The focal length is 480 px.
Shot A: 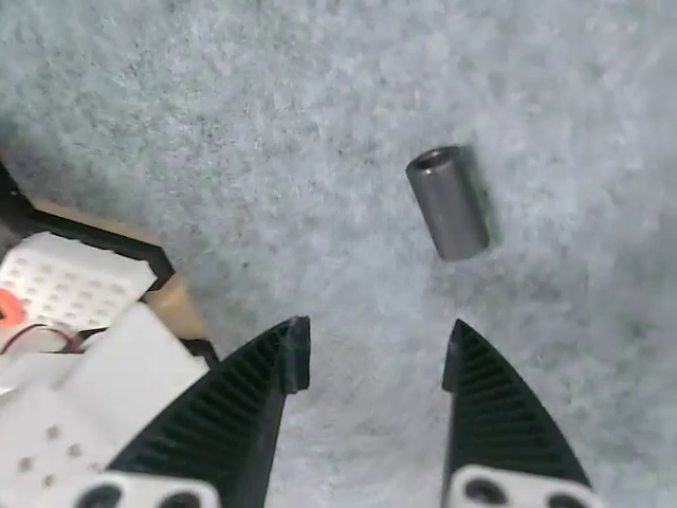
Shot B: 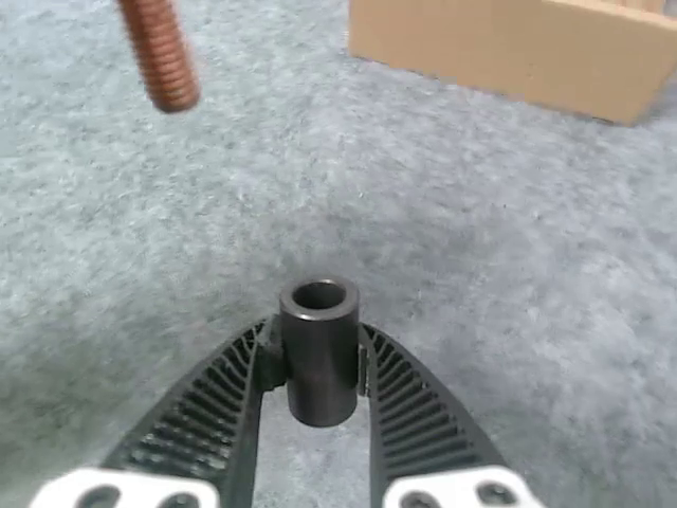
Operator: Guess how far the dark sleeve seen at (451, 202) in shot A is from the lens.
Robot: I'd estimate 15.3 centimeters.
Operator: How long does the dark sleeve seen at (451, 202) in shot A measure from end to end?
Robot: around 3.8 centimeters
